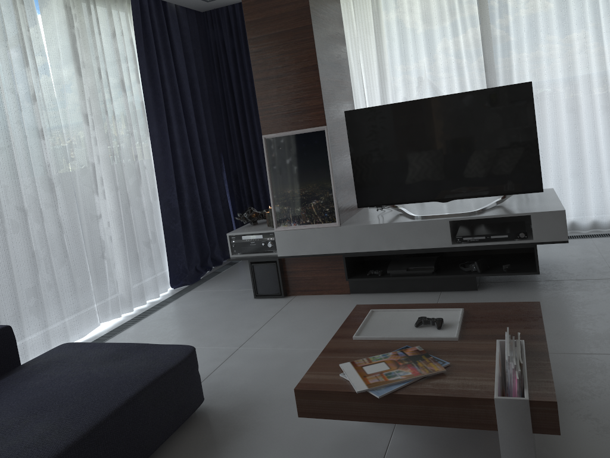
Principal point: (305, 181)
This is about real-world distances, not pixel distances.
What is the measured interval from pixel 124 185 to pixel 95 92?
0.74 meters

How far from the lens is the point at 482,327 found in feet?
6.65

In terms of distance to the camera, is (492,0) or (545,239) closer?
(545,239)

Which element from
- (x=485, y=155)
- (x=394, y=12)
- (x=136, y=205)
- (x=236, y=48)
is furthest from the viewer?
(x=236, y=48)

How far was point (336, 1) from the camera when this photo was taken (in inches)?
165

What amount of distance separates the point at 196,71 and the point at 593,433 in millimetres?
4525

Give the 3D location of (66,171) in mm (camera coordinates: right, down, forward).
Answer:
(-1643, -73, 3624)

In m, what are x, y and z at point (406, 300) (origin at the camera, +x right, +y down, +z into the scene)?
(0.67, 0.78, 3.46)

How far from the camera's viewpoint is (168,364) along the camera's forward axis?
2241mm

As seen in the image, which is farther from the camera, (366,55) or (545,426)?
(366,55)

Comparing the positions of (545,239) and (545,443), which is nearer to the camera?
(545,443)

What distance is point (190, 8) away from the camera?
5.20 meters

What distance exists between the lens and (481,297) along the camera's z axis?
331 cm

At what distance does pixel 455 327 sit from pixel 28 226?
8.56 feet

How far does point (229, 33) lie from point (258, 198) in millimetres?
1714

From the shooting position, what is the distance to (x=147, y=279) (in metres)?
4.31

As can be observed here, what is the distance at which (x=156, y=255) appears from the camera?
14.6ft

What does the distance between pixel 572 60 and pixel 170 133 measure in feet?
11.5

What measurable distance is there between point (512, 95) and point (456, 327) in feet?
6.04

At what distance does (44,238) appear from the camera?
3.39 m

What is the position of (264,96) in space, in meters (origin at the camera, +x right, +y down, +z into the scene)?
(-0.29, -0.61, 3.77)

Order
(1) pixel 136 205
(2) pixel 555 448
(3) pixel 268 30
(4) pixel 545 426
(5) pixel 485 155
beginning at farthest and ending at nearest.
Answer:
(1) pixel 136 205
(3) pixel 268 30
(5) pixel 485 155
(2) pixel 555 448
(4) pixel 545 426

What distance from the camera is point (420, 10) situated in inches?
189
